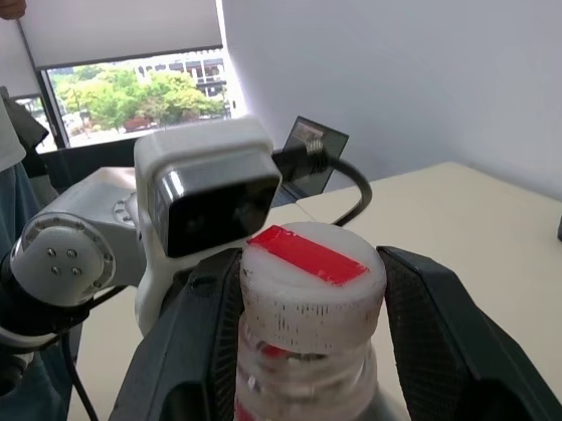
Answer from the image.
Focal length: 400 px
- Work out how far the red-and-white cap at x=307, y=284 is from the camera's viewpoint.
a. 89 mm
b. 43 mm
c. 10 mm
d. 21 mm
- a
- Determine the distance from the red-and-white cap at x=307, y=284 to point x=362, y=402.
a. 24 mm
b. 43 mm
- b
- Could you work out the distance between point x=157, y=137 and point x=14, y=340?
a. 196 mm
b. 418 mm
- a
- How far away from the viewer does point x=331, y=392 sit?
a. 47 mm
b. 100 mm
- b
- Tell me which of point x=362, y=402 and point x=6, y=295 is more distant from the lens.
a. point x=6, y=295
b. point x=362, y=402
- a
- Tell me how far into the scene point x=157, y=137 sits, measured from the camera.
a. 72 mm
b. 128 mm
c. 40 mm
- b
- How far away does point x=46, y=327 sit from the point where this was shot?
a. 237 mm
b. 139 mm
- a
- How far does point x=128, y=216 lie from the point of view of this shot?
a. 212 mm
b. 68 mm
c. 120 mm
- a
